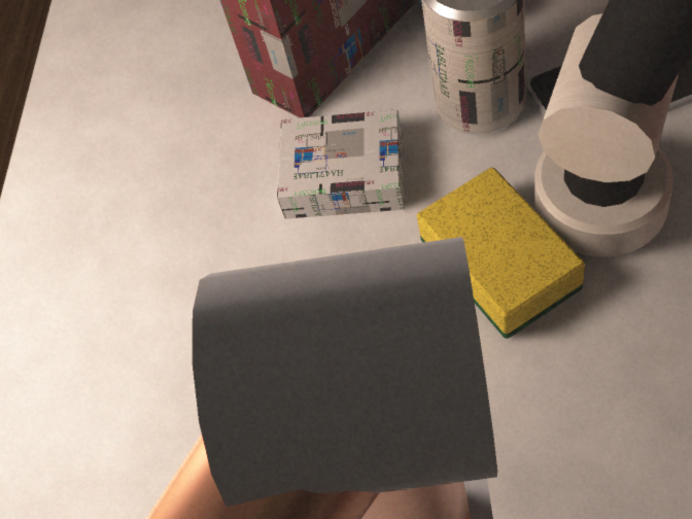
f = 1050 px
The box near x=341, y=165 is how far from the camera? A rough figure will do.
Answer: 717 mm
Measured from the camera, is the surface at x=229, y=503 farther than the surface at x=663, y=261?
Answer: Nope
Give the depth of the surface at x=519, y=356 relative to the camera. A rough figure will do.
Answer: 652 mm
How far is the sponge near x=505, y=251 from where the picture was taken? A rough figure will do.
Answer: 658 mm
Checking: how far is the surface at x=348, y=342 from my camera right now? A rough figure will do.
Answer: 224 mm
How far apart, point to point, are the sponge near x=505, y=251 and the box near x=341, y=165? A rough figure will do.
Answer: 133 mm
